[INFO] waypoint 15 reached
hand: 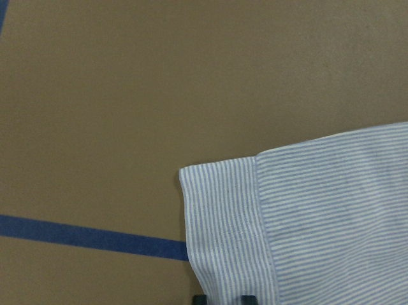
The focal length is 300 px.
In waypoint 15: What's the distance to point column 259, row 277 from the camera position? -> 154mm
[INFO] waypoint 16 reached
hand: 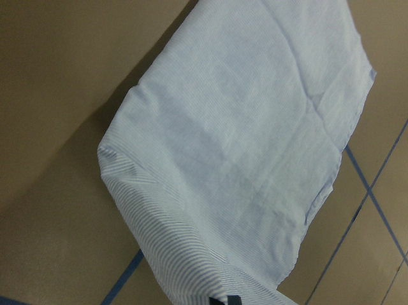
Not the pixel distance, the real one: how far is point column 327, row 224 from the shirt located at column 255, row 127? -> 283mm
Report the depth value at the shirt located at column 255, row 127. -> 371mm
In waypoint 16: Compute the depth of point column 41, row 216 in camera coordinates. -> 246mm
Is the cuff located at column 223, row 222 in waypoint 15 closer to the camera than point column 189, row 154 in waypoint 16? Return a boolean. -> true
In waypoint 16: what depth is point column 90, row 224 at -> 272mm
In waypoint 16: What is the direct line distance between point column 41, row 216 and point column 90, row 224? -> 42mm
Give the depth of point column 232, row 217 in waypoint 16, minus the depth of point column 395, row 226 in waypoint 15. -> 197mm
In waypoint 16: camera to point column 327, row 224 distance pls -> 539mm
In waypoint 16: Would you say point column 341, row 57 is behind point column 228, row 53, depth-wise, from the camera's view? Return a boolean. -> true
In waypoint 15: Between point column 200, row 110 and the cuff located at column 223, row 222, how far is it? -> 63mm
